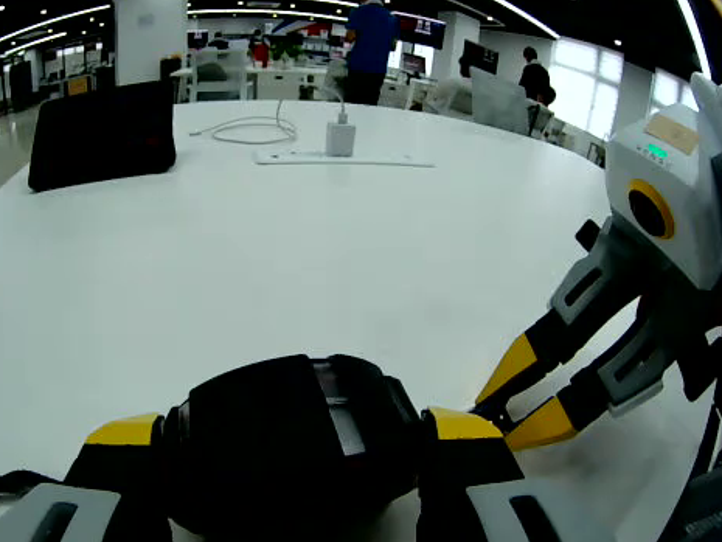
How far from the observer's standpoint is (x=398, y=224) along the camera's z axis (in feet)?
1.116

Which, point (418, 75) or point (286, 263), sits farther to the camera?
point (418, 75)

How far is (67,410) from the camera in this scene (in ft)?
0.375

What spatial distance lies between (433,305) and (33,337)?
0.295 m

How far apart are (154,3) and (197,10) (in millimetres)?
1340

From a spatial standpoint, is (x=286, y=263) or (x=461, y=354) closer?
(x=461, y=354)

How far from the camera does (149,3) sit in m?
2.890

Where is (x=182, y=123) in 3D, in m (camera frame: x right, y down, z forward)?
(-0.370, -0.315, 0.576)

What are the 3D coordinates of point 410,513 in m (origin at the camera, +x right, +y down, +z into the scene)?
(0.028, 0.113, 0.124)

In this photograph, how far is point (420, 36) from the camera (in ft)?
10.260

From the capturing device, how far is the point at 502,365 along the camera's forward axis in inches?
6.66

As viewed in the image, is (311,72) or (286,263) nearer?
(286,263)

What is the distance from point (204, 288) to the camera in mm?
216

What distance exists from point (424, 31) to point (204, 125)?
3678mm

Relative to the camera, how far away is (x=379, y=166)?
48.4cm

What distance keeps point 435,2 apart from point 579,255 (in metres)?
6.490

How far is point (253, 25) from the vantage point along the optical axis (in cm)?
459.7

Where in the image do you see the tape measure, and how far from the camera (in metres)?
(295, 460), 0.065 metres
